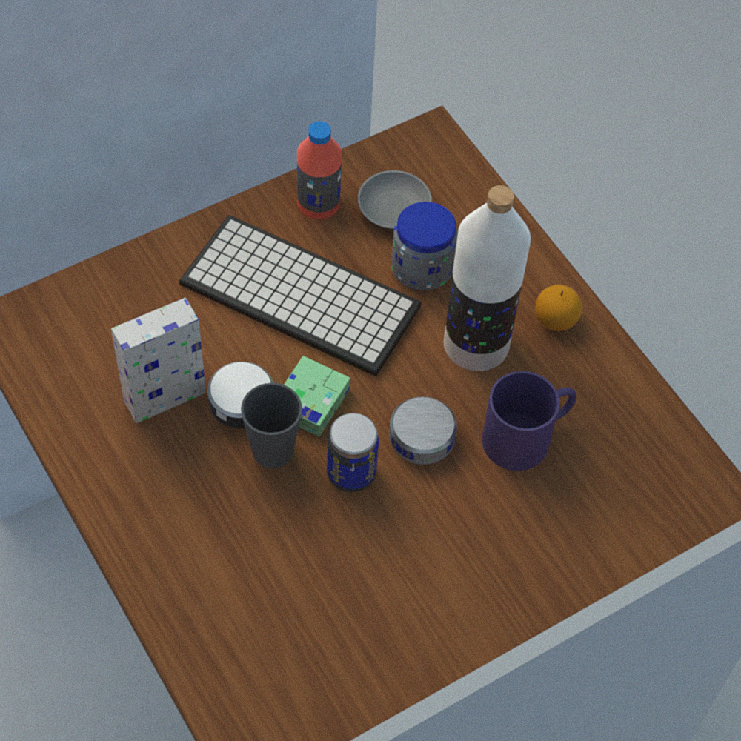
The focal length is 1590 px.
Q1. I'd like the distance from the camera to the bottle located at <319, 173>. Give it in centimeters.
A1. The camera is 214 cm from the bottle located at <319, 173>.

Q2. I'd like the distance from the camera to point <533, 399>. Give it in centimeters.
A2. The camera is 202 cm from point <533, 399>.

Q3. I'd like the distance from the camera to point <193, 343>. Give it in centimeters.
A3. The camera is 195 cm from point <193, 343>.

Q4. I'd like the distance from the camera to the jar located at <424, 246>. Give it in centimeters.
A4. The camera is 208 cm from the jar located at <424, 246>.

Q5. I'd like the distance from the camera to the keyboard located at <301, 294>. Give it in centimeters.
A5. The camera is 213 cm from the keyboard located at <301, 294>.

Q6. I'd like the distance from the camera to the mug located at <522, 410>. Give it in centimeters.
A6. The camera is 205 cm from the mug located at <522, 410>.

